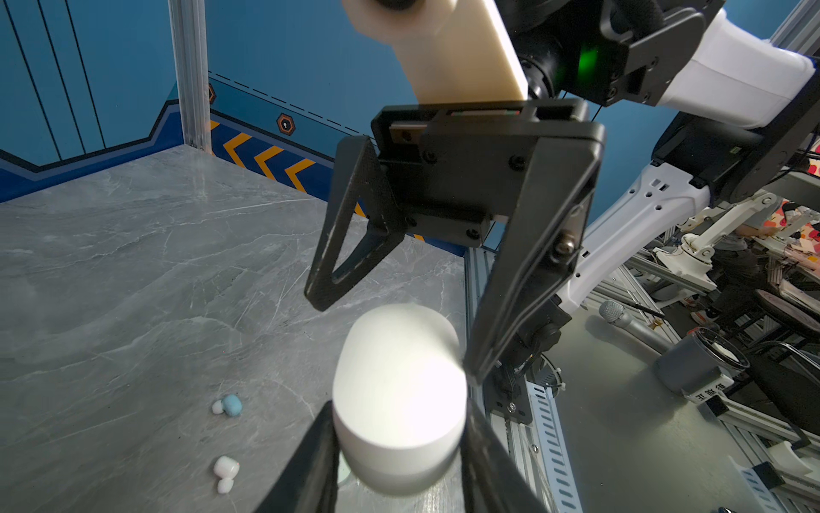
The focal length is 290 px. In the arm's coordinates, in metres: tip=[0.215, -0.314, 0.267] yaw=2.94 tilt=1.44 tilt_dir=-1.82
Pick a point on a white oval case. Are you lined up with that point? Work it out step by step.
White oval case: pixel (399, 390)
Spot straight below the gripper: (397, 417)
Offset right in the image: about -0.005 m
Offset up in the image: about -0.003 m
Image right, in the arm's axes = (cos(yaw), sin(yaw)) = (cos(2.94), sin(2.94)) = (-0.980, 0.200)
Image up, in the arm's axes = (-sin(yaw), cos(yaw)) = (-0.200, -0.980)
Move = offset right * image right + offset up * image up = -0.005 * (-0.980, 0.200) + (-0.003) * (-0.200, -0.980) = (0.005, 0.002) m
New position = tip + move = (0.215, -0.314) + (0.005, 0.002) = (0.220, -0.312) m
Distance to move = sqrt(0.005^2 + 0.002^2) = 0.005 m
Lined up (within 0.02 m)? 0.005 < 0.02, so yes
